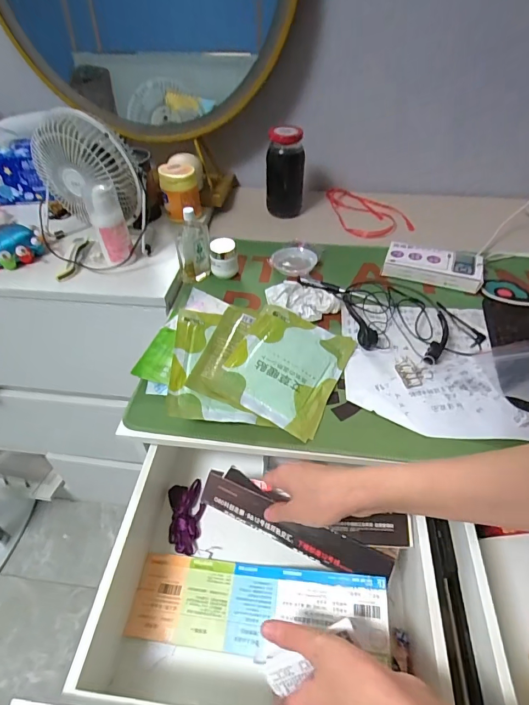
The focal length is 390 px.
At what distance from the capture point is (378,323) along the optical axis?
51.3 cm

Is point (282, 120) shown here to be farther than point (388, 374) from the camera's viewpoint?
Yes

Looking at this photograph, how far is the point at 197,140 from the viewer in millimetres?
729

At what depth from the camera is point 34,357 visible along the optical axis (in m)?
0.665

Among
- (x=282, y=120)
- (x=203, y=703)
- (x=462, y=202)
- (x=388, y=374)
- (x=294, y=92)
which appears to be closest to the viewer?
(x=203, y=703)

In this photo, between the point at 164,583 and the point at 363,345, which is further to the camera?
the point at 363,345

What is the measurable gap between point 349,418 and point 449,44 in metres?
0.587

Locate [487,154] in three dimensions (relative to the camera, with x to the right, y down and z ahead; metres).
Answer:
(0.444, -0.396, 0.780)

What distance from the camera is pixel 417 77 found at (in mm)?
626

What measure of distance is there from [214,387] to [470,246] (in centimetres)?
77.3

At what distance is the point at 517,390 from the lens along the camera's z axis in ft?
1.374

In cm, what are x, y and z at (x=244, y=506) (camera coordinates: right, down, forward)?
(-2.1, 16.5, 41.8)

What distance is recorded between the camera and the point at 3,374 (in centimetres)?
69.7

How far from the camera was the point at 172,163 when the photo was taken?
2.200ft

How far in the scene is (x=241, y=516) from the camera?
1.367ft

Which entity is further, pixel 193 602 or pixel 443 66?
pixel 443 66

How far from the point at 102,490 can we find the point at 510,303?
104.1 cm

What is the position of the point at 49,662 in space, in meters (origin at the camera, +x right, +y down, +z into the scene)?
(-0.487, 0.701, 0.882)

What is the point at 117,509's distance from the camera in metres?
1.122

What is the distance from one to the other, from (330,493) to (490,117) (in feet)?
2.610

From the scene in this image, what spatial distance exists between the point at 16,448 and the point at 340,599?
2.902ft

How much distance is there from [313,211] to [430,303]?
33.0 cm

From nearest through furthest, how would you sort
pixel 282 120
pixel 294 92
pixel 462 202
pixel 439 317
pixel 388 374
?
pixel 388 374, pixel 439 317, pixel 294 92, pixel 282 120, pixel 462 202
